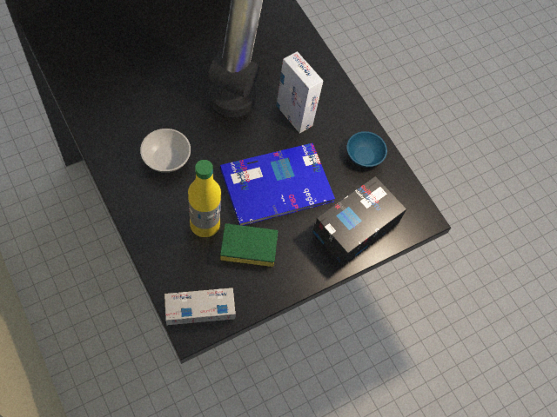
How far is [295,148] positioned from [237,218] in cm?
20.2

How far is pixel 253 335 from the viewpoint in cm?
202.4

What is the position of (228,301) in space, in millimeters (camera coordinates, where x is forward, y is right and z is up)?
(1334, -94, -174)

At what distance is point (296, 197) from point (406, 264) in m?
0.81

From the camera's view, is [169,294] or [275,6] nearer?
[169,294]

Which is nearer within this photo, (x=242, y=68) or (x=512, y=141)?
(x=242, y=68)

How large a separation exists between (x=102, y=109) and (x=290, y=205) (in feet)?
1.51

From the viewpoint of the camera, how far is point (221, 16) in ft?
5.50

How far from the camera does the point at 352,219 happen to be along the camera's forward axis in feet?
4.57

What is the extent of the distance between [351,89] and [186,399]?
0.94 meters

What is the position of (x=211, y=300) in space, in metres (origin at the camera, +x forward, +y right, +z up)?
(1.332, -0.126, -0.172)

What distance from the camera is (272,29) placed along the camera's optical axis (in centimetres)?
167.1

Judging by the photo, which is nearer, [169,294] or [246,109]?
[169,294]

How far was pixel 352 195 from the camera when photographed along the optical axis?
141.6 centimetres

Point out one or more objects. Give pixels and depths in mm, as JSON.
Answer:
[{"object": "box", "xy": [199, 306], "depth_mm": 1325}, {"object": "bottle", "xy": [204, 201], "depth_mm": 1289}, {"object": "bowl", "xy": [366, 149], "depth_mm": 1541}]

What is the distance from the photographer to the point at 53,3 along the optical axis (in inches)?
64.26

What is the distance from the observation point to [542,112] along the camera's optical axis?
246.4 centimetres

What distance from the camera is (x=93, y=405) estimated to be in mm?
1903
